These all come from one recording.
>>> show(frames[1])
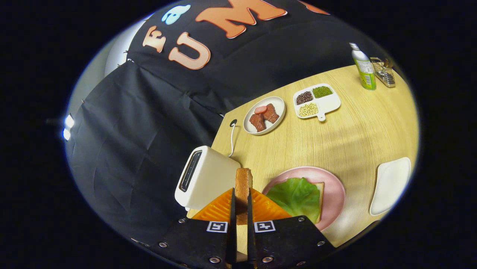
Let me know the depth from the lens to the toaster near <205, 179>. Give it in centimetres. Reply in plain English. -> About 29.2 centimetres.
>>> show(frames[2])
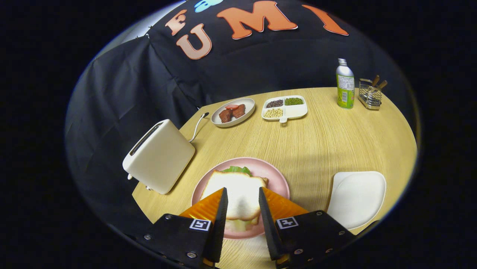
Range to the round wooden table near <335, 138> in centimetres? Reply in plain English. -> The depth is 24.4 centimetres.
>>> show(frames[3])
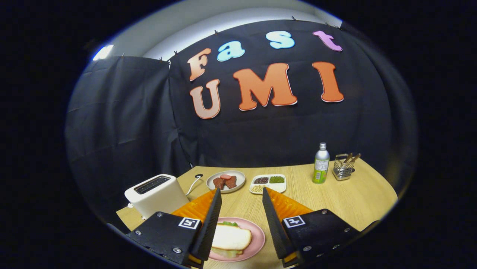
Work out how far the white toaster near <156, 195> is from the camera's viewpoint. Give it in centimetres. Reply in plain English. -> I'd say 26.4 centimetres.
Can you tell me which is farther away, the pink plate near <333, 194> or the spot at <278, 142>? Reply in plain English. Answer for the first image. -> The spot at <278, 142> is more distant.
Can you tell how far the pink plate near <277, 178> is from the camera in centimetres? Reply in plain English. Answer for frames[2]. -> Maybe 21.6 centimetres.
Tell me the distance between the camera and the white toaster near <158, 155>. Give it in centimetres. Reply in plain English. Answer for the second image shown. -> 27.1 centimetres from the camera.
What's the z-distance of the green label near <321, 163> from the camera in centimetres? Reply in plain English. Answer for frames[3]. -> It's about 39.0 centimetres away.
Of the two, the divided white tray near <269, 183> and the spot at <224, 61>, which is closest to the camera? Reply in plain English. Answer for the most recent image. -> Looks like the divided white tray near <269, 183>.
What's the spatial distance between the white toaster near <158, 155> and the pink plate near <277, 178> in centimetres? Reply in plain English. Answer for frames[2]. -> I'd say 30.0 centimetres.
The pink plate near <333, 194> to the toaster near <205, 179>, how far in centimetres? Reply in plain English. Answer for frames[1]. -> Just about 30.6 centimetres.
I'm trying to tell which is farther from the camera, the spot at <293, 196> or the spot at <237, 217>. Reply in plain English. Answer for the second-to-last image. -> The spot at <293, 196> is the farther one.
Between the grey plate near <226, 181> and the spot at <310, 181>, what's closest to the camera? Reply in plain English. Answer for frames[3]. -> The spot at <310, 181>.
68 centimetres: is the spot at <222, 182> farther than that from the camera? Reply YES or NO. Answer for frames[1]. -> NO
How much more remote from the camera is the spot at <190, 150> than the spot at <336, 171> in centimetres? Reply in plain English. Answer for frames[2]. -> Something like 18.5 centimetres.
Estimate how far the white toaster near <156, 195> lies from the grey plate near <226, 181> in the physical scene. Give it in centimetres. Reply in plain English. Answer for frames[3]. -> Roughly 36.1 centimetres in a straight line.
